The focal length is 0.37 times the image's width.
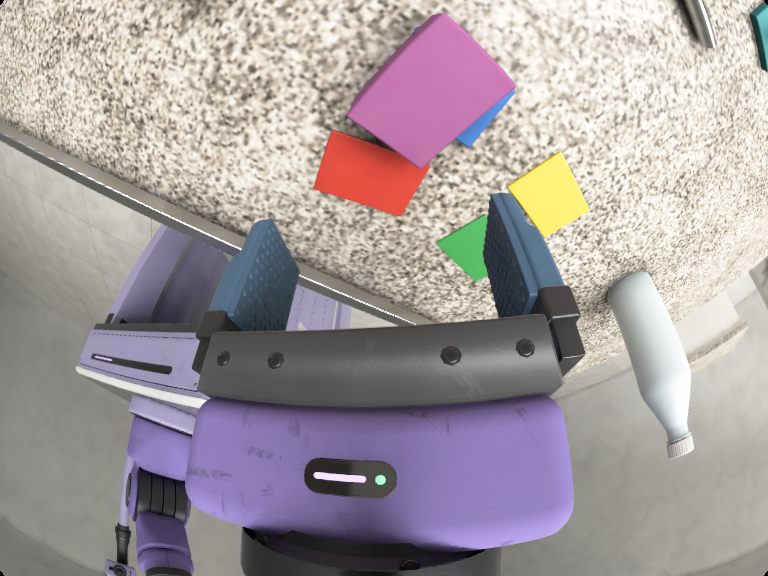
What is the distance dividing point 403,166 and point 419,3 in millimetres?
108

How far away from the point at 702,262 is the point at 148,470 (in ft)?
3.204

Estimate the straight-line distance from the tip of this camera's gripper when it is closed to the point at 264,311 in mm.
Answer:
62

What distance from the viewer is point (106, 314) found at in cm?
218.7

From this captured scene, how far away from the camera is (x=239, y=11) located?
92 millimetres

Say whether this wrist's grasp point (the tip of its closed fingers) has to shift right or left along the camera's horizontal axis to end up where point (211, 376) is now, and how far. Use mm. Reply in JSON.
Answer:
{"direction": "left", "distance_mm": 47}

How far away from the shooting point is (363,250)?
0.250 metres

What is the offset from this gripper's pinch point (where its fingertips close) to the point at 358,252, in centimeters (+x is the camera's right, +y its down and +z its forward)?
(-2.2, -0.7, 12.3)

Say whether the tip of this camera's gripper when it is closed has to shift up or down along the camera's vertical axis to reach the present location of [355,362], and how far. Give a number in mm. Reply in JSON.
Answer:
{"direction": "down", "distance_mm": 41}

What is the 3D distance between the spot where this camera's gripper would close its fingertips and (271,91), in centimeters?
11.8

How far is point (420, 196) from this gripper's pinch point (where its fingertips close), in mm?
90

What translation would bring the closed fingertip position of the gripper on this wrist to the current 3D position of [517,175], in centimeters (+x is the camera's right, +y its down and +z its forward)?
(9.7, -5.7, 5.3)

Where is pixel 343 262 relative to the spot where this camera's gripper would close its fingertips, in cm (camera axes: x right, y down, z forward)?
(-3.7, 0.1, 13.4)

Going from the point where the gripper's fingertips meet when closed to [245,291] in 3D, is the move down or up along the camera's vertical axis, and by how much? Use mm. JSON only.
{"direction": "down", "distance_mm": 25}

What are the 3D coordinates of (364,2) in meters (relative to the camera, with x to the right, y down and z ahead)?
(-0.010, -0.149, 0.097)

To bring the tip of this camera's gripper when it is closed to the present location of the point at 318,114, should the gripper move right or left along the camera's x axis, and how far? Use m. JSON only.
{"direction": "left", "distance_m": 0.040}

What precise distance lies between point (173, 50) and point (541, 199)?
0.283 meters

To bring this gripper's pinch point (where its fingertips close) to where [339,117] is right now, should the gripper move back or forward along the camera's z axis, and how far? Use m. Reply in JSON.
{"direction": "forward", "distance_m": 0.026}

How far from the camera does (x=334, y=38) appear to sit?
0.114 metres

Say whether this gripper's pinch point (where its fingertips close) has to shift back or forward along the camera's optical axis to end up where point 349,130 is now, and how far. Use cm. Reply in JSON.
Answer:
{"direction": "forward", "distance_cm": 3.3}
